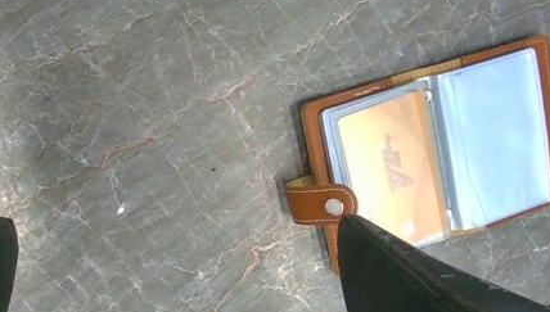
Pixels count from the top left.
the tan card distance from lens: 32.4 cm.
